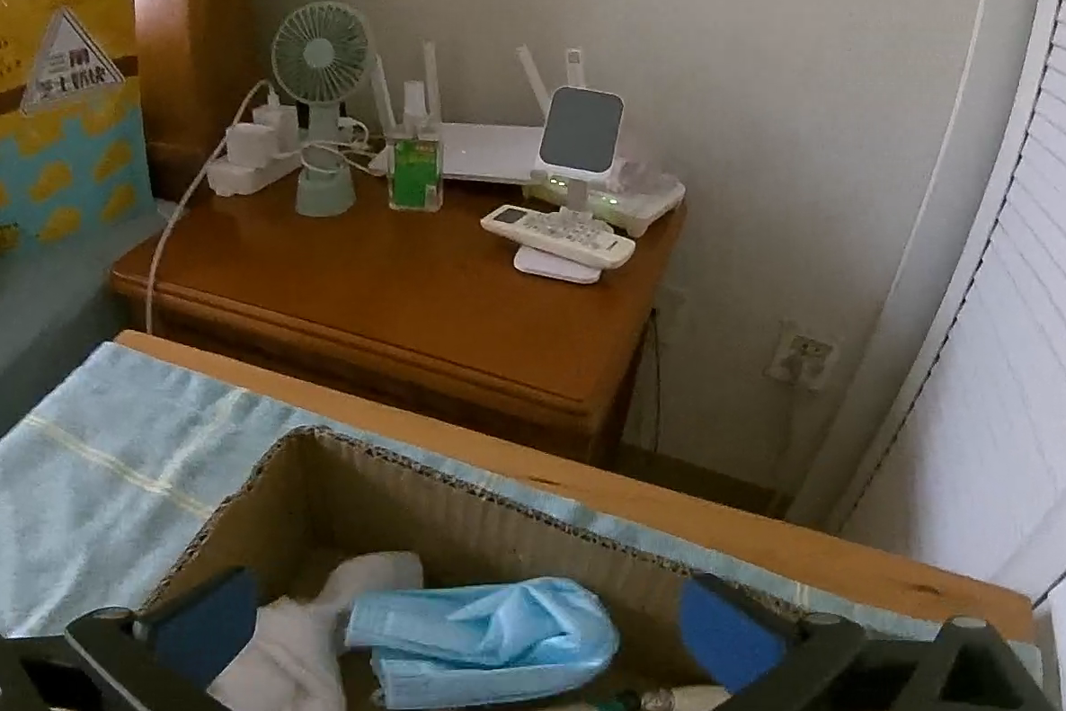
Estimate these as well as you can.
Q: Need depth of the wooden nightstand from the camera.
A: 51.8 cm
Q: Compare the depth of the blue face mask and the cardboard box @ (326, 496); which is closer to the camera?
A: the blue face mask
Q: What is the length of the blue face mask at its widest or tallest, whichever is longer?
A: 7.6 cm
